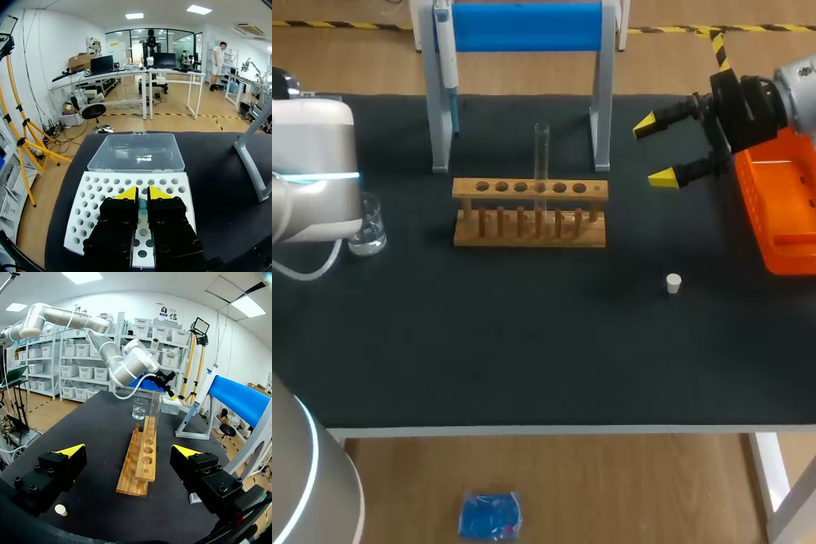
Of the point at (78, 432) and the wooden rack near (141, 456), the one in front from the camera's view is the wooden rack near (141, 456).
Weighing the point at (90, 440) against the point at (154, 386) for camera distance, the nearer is the point at (90, 440).
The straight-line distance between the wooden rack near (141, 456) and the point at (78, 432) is 0.27 metres.
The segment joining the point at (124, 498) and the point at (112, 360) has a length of 0.50 metres.
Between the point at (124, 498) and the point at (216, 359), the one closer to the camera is the point at (124, 498).
